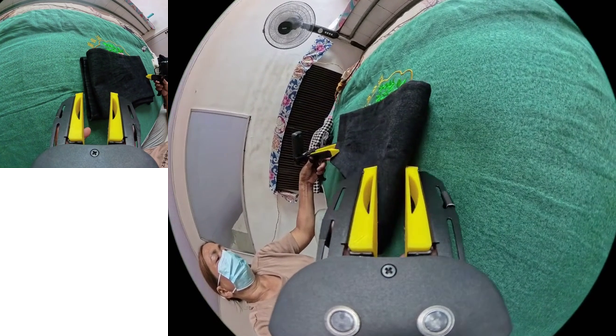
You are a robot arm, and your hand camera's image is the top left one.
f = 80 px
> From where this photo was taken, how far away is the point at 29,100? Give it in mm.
140 millimeters
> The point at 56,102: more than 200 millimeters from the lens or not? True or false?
false
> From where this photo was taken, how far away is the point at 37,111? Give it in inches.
5.5 inches
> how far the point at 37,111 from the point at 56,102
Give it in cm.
4.6 centimeters
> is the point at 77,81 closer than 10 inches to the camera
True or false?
true
